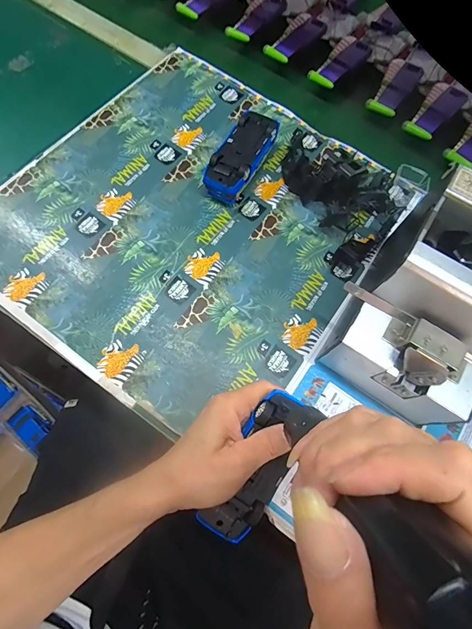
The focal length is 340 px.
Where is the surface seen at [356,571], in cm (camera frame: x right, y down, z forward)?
(3.6, 7.7, 10.1)

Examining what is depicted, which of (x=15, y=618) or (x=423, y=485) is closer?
(x=423, y=485)

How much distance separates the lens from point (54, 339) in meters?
0.36

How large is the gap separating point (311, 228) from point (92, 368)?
0.31 metres

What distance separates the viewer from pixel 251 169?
0.41 meters

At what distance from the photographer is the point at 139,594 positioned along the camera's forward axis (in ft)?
1.32

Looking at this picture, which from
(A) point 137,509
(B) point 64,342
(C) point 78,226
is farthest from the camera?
(C) point 78,226

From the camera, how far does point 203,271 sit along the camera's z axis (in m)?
0.40

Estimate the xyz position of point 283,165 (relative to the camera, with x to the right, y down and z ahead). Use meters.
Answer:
(0.065, -0.206, 0.463)

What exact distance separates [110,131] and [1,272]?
24.1 cm

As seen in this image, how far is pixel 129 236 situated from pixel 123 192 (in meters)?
0.07

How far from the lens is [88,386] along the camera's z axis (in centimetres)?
82.5

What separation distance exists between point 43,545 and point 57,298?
237 millimetres

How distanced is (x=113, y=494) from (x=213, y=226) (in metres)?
0.31

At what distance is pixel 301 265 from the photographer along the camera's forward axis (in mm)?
415

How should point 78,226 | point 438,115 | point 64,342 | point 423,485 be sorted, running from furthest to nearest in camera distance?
point 438,115 → point 78,226 → point 64,342 → point 423,485

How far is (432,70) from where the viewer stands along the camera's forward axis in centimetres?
52.5

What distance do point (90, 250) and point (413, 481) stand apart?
393 mm

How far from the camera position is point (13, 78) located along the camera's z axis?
491mm

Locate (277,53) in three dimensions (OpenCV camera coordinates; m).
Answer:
(0.062, -0.395, 0.508)

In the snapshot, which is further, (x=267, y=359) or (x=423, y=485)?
(x=267, y=359)

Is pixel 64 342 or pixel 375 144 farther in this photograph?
pixel 375 144

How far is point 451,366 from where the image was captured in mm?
275
